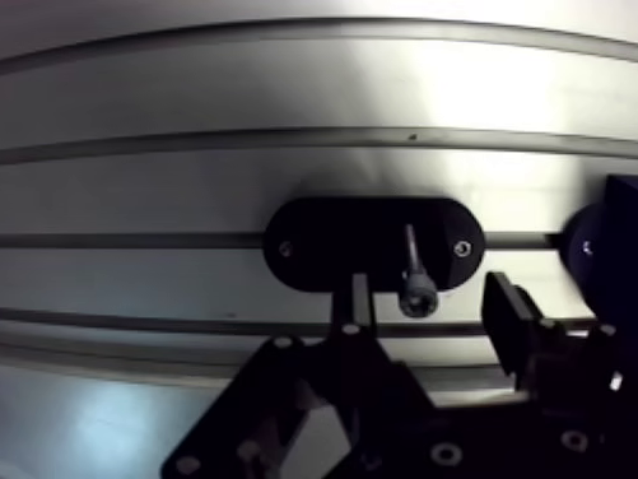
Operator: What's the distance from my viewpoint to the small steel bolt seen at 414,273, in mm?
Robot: 188mm.
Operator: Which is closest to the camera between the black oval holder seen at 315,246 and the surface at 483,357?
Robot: The black oval holder seen at 315,246.
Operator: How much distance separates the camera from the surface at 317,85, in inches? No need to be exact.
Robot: 8in.
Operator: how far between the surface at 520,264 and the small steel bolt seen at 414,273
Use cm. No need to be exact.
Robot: 8cm.
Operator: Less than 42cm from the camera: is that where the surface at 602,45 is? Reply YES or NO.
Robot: YES.
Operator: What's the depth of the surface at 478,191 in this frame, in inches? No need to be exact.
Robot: 9in.
